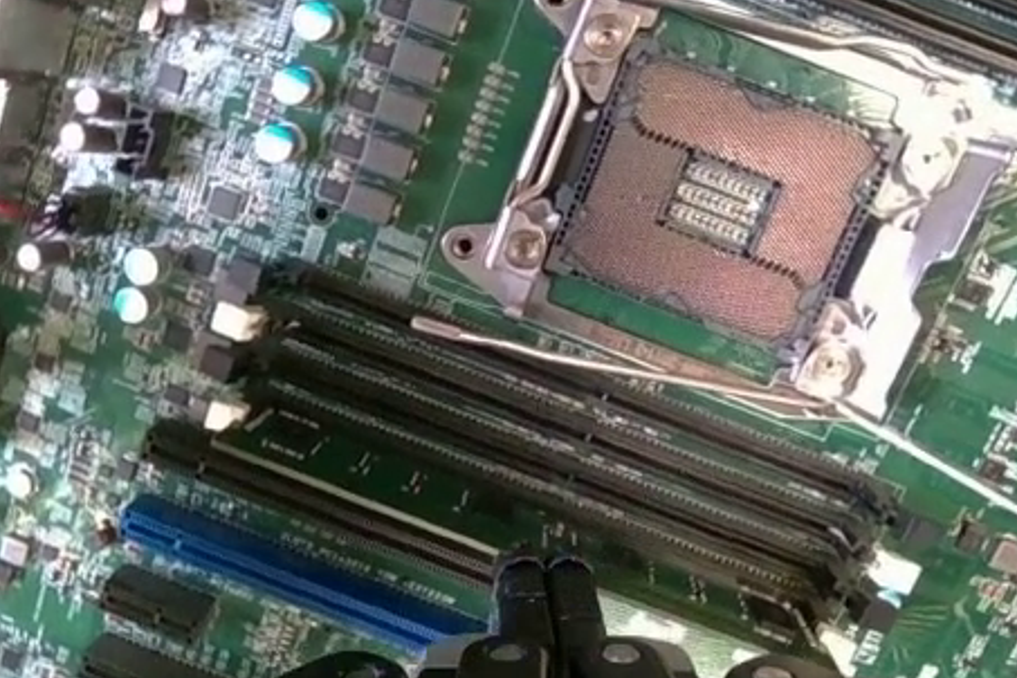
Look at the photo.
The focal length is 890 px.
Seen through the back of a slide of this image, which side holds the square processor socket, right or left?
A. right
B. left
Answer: B.
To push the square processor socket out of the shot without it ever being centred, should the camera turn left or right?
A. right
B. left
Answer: B.
